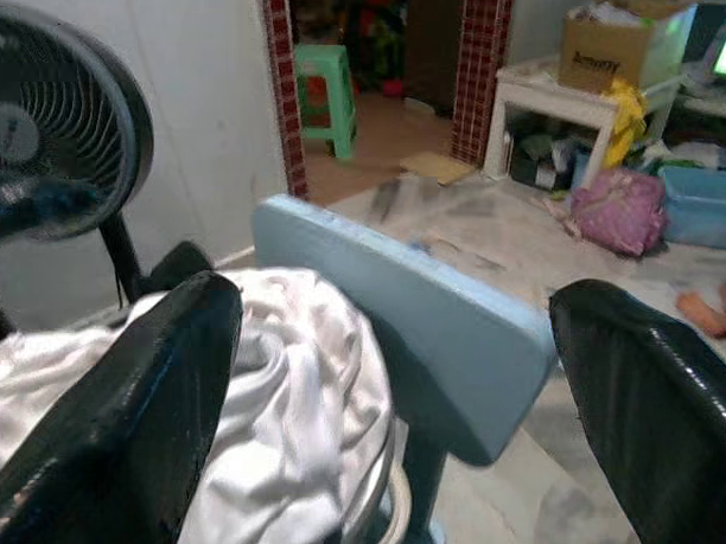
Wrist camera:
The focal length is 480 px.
what is distance of the spot at (618, 312) to the camera Answer: 7.9 cm
How far is the spot at (128, 241) located from the spot at (464, 414)? Answer: 64.1 cm
distance camera the spot at (619, 315) Answer: 7.8 cm
What is the distance between the camera and the spot at (464, 414)? Answer: 46.5 cm
is the spot at (19, 7) more distant from the lens than the spot at (275, 526) Answer: yes
